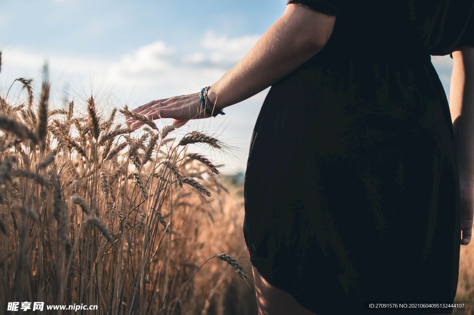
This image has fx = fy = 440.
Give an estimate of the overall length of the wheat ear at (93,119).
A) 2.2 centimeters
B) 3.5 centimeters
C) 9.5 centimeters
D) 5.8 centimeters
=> C) 9.5 centimeters
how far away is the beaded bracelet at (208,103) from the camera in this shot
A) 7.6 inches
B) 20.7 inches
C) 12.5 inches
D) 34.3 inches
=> D) 34.3 inches
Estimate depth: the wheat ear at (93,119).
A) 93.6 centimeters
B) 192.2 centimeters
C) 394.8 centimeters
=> A) 93.6 centimeters
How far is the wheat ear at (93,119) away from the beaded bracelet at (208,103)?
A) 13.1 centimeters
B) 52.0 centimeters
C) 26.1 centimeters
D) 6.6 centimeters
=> C) 26.1 centimeters
